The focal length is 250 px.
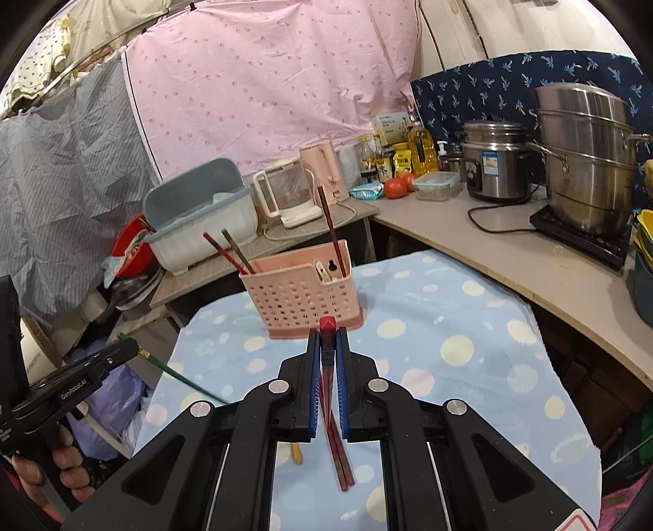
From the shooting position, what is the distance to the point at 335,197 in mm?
937

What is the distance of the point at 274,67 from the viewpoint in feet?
2.568

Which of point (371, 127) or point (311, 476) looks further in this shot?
point (371, 127)

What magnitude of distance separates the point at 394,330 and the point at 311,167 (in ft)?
2.289

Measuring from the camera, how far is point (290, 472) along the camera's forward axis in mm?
239

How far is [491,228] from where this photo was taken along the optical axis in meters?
0.542

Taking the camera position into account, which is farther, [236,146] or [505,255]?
[236,146]

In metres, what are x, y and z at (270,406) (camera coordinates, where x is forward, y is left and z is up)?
(0.068, 0.018, -0.040)

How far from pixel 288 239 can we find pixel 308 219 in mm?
119

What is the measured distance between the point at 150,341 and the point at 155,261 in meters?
0.315

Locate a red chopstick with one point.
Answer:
(327, 325)

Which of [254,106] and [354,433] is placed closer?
[354,433]

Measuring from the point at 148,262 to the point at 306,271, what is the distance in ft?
2.615

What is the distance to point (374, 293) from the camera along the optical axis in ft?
1.679

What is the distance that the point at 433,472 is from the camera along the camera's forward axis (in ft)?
0.135

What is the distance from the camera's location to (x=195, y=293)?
0.757 metres

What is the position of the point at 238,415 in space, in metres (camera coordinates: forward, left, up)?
(0.062, 0.026, -0.040)

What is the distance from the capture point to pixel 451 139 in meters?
1.013

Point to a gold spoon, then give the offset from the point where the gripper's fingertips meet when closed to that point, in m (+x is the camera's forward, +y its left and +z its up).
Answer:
(295, 451), offset (0.134, 0.043, -0.188)
